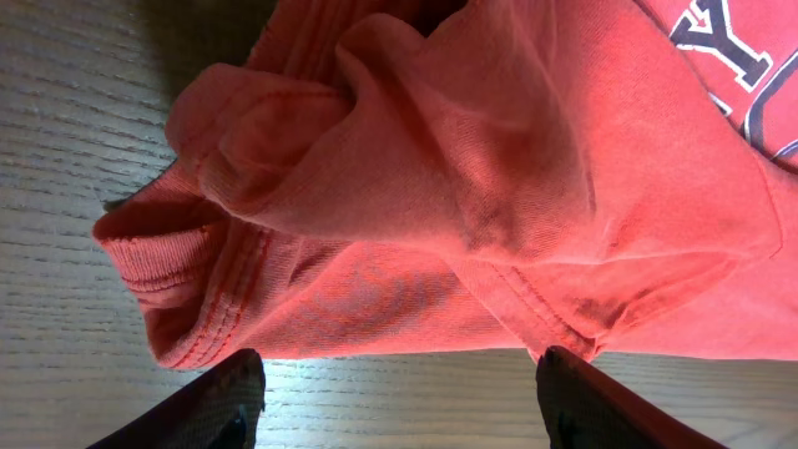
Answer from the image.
pointing at the red cloth near (x=486, y=185): required horizontal and vertical move
(Unit: mm) right by 23 and up by 34
The red cloth near (x=486, y=185): still ahead of the fingertips after they advance 60 millimeters in the direction they face? no
